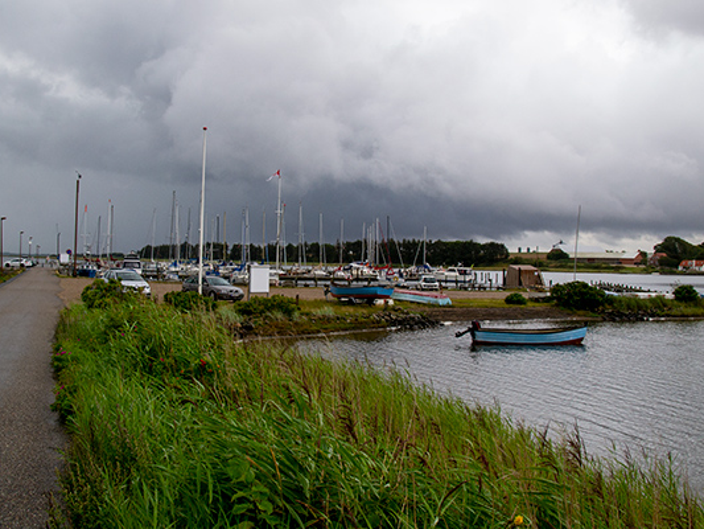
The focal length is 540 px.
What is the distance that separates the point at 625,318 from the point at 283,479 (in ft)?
149

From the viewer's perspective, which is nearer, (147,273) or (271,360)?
(271,360)

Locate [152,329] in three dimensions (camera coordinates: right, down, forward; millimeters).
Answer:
(-3722, 1224, 10248)

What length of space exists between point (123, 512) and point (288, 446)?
139 centimetres

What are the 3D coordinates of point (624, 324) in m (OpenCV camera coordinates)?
(20.51, 4.54, 40.42)

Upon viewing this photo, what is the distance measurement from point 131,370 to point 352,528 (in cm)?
640

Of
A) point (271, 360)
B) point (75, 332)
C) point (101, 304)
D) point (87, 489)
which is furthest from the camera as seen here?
point (101, 304)

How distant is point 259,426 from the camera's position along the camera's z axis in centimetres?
474

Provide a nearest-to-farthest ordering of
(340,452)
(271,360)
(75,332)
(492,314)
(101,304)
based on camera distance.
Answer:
(340,452) < (271,360) < (75,332) < (101,304) < (492,314)

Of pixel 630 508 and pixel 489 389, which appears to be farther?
pixel 489 389

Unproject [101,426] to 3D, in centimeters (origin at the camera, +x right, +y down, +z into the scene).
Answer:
(-282, 182, 618)

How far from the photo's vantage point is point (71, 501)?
511 cm

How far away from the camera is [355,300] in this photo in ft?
128

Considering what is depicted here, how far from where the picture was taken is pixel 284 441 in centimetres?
449

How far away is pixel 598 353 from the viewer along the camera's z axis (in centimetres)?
2603

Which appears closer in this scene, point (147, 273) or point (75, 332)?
point (75, 332)

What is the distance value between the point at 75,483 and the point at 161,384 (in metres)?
2.58

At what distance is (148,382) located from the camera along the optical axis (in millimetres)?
8012

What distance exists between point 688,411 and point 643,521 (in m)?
13.0

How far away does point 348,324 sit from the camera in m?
30.8

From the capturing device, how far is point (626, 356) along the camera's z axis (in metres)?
25.5

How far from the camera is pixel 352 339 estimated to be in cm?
2795

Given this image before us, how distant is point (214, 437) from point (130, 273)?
108 ft
